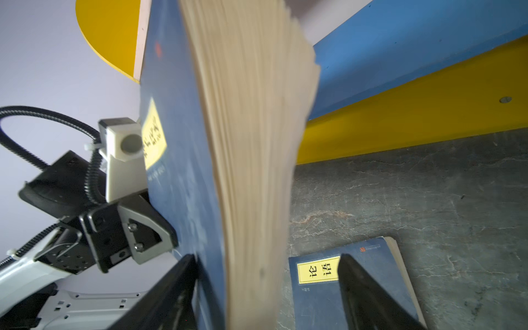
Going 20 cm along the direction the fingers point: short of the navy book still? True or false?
false
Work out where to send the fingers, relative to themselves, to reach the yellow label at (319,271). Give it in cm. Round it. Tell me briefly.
Approximately 9 cm right, 22 cm down and 14 cm forward.
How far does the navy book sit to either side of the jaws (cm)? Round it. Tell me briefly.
About 9 cm right.
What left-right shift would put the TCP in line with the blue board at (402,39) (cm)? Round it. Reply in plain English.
18 cm right to line up with the blue board at (402,39).
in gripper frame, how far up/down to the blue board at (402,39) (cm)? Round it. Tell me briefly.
Move the gripper 11 cm up.
